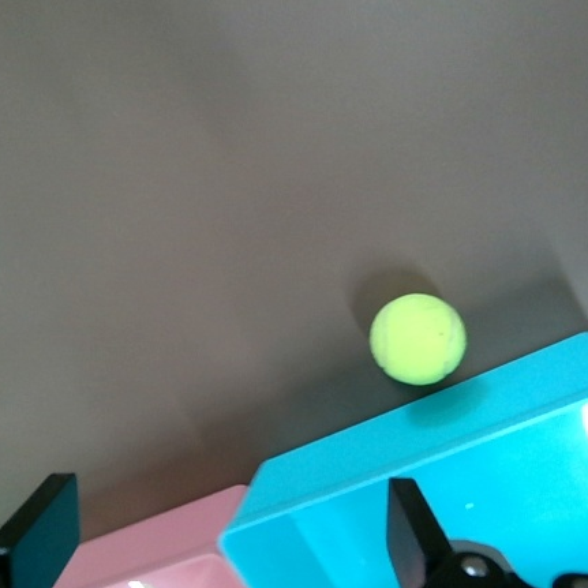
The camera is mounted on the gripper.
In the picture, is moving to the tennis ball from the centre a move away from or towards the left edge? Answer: away from
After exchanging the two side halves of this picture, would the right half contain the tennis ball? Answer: no
